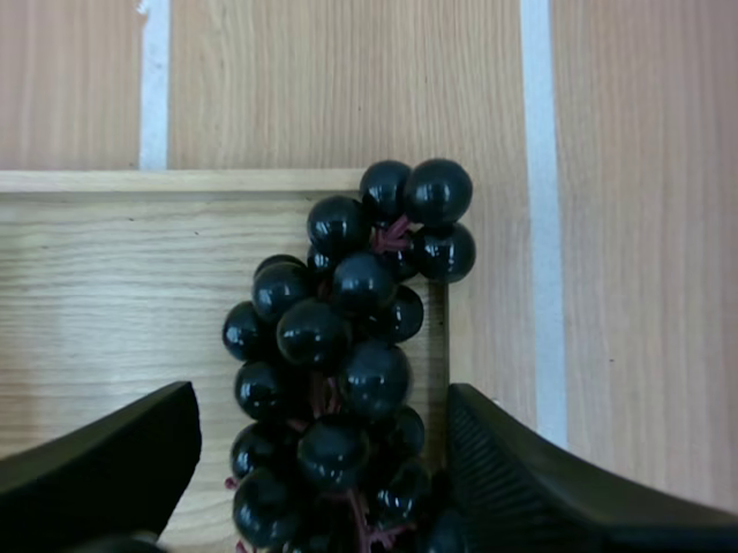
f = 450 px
[request] The spot at (45,93) — depth?
A) 14in
B) 8in
C) 26in
D) 4in
[reply] B) 8in
[request] The spot at (316,404) — depth?
A) 5in
B) 13in
C) 20in
D) 8in
[reply] A) 5in
[request] The spot at (321,447) — depth?
A) 5in
B) 3in
C) 8in
D) 14in
[reply] A) 5in
[request] The spot at (90,319) — depth?
A) 7in
B) 11in
[reply] A) 7in
[request] The spot at (211,472) — depth?
A) 5in
B) 7in
[reply] B) 7in
[request] The spot at (65,186) — depth?
A) 14in
B) 6in
[reply] B) 6in
[request] Roughly how far is the spot at (90,319) from the spot at (316,404) in the actual scene?
A) 4in
B) 1in
C) 2in
[reply] A) 4in
